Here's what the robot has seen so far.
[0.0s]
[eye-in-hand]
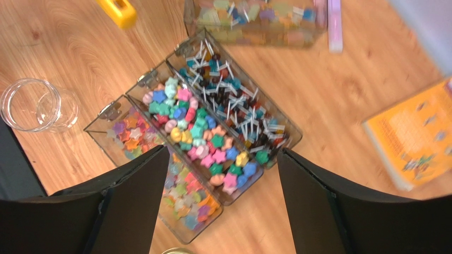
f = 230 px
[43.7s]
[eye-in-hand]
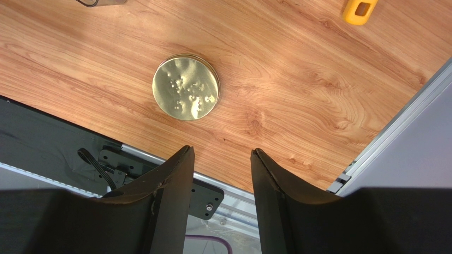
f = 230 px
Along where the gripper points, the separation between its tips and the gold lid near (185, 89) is 13.2 centimetres.
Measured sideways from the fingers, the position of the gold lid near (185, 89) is 4.6 centimetres to the left.
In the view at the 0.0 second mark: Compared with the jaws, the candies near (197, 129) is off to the left.
